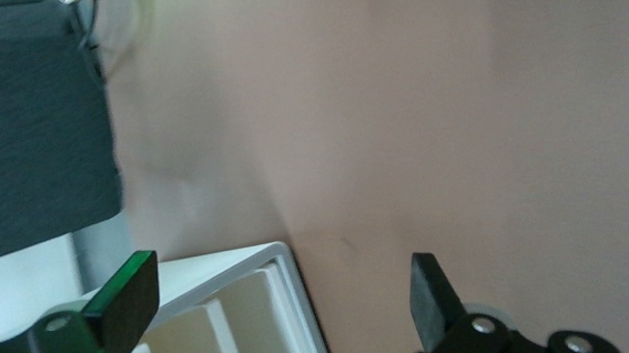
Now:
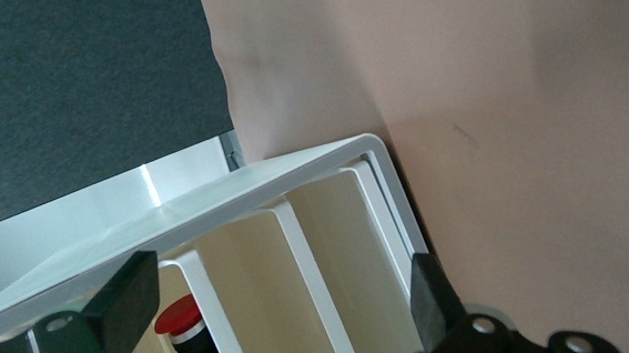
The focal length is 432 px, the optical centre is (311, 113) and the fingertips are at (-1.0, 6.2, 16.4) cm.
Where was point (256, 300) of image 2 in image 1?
out of view
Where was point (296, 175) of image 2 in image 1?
[229, 274]
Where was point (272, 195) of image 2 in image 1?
[208, 294]
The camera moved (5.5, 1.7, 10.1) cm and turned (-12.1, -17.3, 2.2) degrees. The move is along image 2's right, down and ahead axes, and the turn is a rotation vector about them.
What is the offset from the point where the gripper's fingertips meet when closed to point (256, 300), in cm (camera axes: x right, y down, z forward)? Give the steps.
Match in image 1: out of view, so can't triangulate
Depth by eye ≈ 27.1 cm
Right of the camera = (x − centre x) × depth ÷ focal length = (256 − 311) × 27.1 ÷ 432 = -3.5 cm
Down from the camera = (y − centre y) × depth ÷ focal length = (300 − 113) × 27.1 ÷ 432 = 11.7 cm
Offset = (right, down, depth) − fingertips = (-3.5, 11.7, 27.1) − (-1.0, 6.2, 16.4) = (-2.5, 5.5, 10.7) cm
Between the fingers? no
